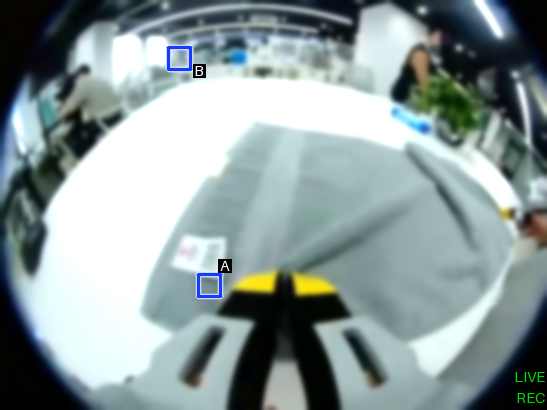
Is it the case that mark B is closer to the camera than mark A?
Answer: no
